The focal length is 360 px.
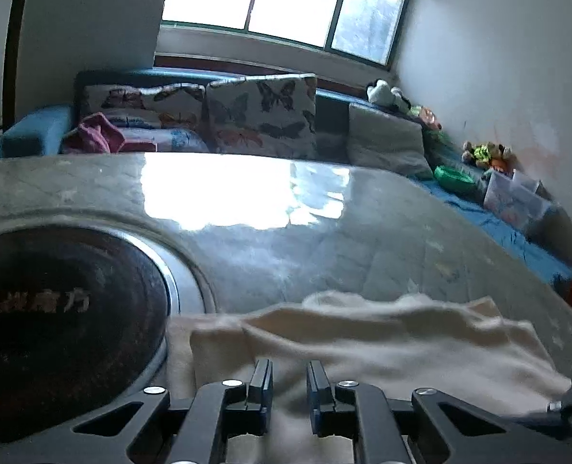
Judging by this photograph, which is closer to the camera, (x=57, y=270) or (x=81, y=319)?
(x=81, y=319)

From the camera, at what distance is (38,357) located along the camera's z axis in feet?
0.547

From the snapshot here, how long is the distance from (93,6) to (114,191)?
5.622 feet

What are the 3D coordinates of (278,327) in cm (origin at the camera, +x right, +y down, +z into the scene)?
(-0.4, 5.5, 20.1)

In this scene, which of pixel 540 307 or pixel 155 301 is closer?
pixel 155 301

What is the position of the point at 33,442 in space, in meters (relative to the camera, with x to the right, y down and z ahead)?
(-0.056, 0.043, 0.053)

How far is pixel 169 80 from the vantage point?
5.455 ft

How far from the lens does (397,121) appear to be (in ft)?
7.144

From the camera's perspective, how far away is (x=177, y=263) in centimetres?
28.2

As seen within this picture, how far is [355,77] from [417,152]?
103.6cm

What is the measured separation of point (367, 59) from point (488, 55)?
1132 millimetres

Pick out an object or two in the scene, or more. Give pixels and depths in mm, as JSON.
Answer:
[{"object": "round black cooktop", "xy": [22, 323], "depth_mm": 185}, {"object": "cream garment", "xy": [382, 347], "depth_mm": 210}]

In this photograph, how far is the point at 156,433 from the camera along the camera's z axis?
0.077 metres

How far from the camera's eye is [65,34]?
4.524 ft

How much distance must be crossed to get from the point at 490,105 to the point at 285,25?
1650 millimetres

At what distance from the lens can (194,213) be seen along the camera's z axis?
0.362m

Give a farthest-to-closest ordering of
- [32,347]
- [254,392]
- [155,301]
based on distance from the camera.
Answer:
[155,301], [32,347], [254,392]

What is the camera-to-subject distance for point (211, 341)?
18.0 centimetres
